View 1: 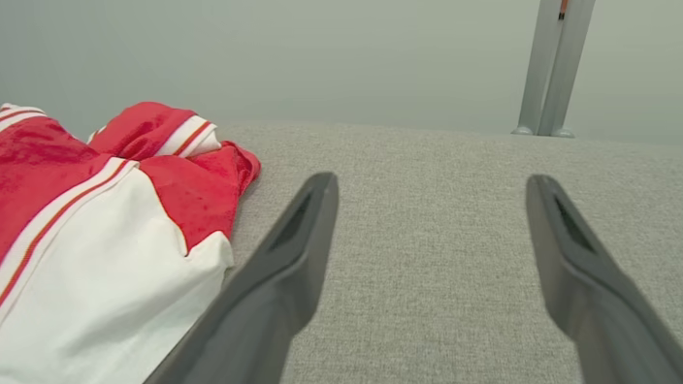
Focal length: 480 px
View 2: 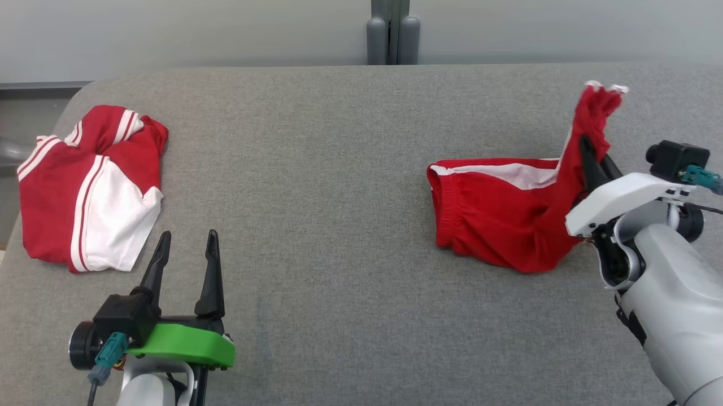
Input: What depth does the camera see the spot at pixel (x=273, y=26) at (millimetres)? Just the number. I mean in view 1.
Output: 717
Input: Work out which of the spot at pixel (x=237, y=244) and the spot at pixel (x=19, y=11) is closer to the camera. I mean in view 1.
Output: spot at pixel (x=237, y=244)
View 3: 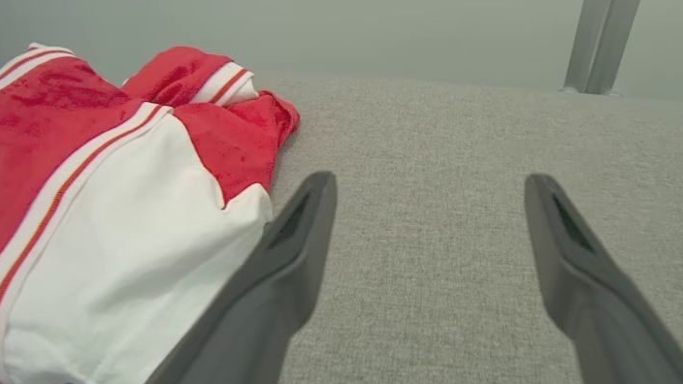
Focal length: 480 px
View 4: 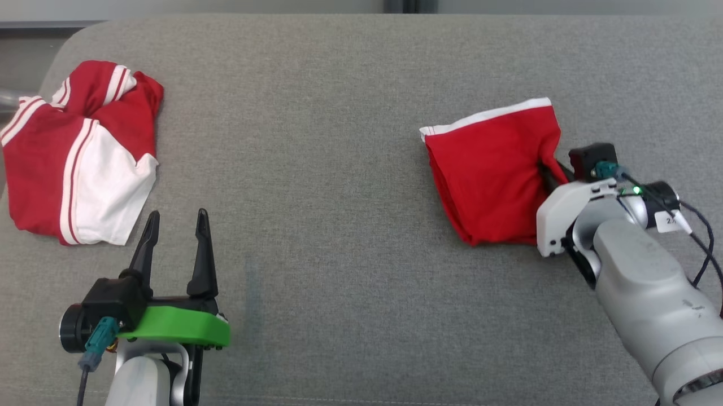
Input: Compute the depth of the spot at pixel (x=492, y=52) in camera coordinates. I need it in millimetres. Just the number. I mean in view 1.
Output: 686
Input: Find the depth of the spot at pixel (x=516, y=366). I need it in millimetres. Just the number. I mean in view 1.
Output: 224
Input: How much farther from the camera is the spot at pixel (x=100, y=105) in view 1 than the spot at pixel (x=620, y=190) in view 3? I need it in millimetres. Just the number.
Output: 564
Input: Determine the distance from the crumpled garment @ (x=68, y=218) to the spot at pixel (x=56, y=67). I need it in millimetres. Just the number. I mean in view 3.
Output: 95
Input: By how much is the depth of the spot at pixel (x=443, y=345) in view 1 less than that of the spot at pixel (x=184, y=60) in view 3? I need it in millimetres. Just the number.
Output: 91
